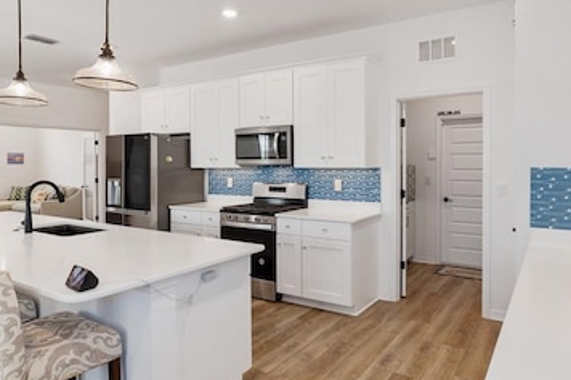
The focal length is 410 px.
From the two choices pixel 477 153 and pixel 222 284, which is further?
pixel 477 153

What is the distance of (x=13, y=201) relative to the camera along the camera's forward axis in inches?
361

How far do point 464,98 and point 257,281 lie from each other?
3.39m

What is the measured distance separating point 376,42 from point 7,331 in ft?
12.2

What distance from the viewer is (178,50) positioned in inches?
201

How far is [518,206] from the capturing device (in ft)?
8.41

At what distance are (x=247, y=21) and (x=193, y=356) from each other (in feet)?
10.2

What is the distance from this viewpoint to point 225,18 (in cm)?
393

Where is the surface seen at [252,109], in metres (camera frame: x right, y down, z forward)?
(-0.35, -0.93, 4.62)

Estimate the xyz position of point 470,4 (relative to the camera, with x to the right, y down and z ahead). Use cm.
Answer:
(167, -167, 338)

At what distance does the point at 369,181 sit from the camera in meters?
4.19

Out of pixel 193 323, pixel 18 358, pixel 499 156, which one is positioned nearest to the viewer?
pixel 18 358

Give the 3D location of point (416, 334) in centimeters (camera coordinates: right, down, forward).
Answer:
(108, 116, 332)

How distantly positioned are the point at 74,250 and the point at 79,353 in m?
0.69

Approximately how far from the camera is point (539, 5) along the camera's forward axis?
2.30 m

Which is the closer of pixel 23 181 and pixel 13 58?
pixel 13 58

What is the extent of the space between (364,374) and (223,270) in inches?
48.7

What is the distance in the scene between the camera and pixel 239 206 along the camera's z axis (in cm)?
460

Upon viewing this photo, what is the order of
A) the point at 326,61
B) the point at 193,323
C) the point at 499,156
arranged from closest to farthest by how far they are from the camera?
the point at 193,323, the point at 499,156, the point at 326,61

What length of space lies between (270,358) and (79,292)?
1738 millimetres

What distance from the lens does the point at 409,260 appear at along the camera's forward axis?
549cm

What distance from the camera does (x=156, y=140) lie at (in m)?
5.15

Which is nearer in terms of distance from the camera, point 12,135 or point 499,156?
point 499,156
